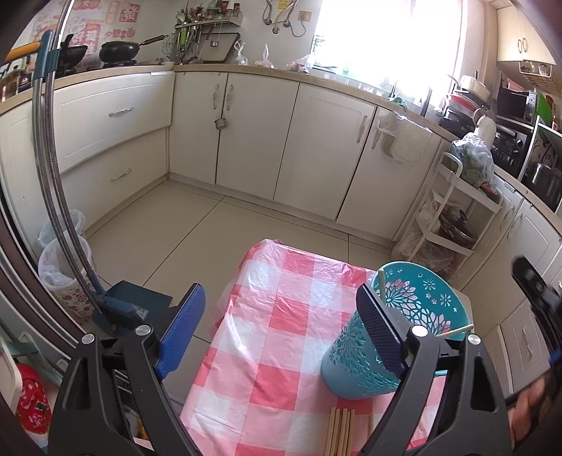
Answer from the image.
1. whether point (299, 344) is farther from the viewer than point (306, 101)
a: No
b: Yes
a
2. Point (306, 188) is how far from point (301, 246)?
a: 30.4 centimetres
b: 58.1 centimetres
a
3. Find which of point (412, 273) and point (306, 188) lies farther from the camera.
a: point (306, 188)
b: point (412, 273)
a
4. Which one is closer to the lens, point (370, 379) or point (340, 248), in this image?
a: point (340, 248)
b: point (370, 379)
b
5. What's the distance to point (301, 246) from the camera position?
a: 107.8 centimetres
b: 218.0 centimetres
a
